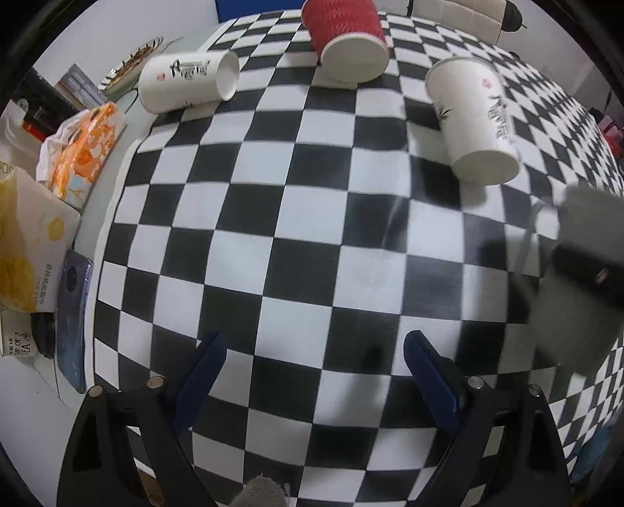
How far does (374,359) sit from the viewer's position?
140mm

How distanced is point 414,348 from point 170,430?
0.103 m

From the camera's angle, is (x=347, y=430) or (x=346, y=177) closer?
(x=347, y=430)

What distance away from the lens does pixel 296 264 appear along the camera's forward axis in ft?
0.511

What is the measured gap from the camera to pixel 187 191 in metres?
0.175

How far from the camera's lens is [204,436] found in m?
0.135

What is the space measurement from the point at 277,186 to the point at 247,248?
0.166 feet

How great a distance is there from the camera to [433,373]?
0.079 m

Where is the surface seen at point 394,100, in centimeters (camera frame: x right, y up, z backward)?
(7.6, 15.5, -17.8)

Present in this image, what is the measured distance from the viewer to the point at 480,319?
0.453ft

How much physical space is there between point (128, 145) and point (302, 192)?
0.792 ft

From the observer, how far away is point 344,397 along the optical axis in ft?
0.448

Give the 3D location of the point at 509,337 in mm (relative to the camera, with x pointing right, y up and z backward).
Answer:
(151, -56, -132)

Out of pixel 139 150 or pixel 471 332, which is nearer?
pixel 471 332

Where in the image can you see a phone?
[74, 320]

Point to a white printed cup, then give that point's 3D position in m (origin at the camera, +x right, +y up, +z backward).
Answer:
(474, 121), at (0.106, 0.095, -0.110)

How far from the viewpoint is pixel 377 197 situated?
16.1cm

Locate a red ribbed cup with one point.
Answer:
(347,43)
